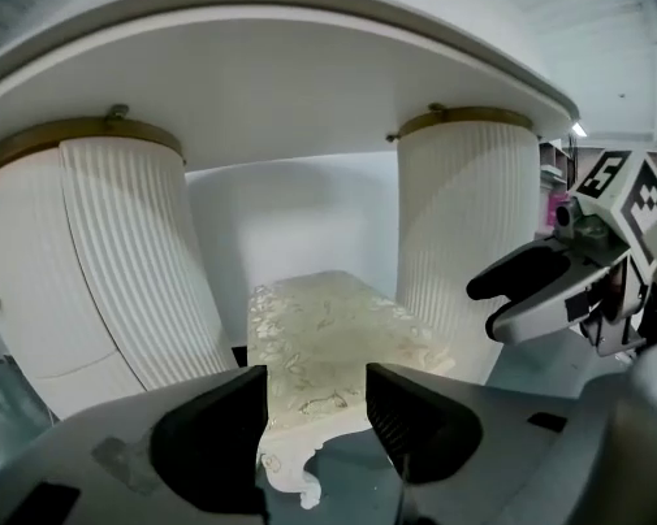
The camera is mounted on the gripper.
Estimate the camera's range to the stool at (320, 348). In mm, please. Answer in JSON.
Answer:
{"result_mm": 231}
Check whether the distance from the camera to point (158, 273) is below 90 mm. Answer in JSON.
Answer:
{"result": false}
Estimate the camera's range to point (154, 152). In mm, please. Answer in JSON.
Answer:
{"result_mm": 190}
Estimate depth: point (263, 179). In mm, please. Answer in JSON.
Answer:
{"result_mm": 577}
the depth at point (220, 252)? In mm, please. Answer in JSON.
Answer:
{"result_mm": 610}
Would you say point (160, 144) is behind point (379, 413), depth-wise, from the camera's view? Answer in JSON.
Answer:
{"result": true}
